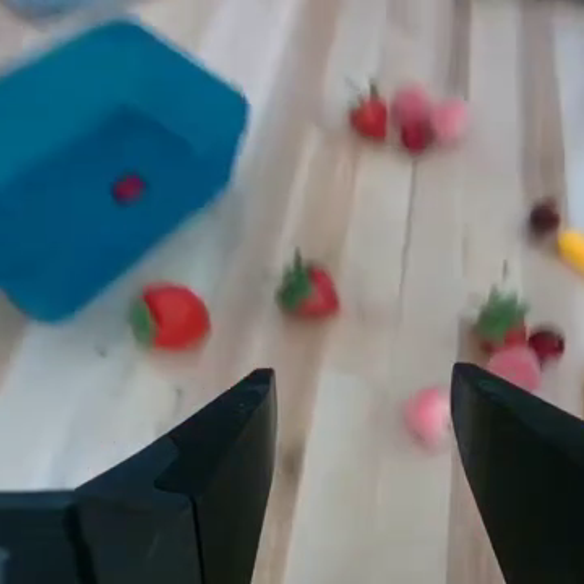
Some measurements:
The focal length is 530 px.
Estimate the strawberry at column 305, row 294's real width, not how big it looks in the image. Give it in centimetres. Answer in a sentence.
The physical width of the strawberry at column 305, row 294 comes out to 4.2 cm.

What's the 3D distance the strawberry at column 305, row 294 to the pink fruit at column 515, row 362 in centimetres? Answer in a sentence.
Between the strawberry at column 305, row 294 and the pink fruit at column 515, row 362, the distance is 13.7 cm.

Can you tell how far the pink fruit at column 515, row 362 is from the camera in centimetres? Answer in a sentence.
From the lens, the pink fruit at column 515, row 362 is about 32.7 cm away.

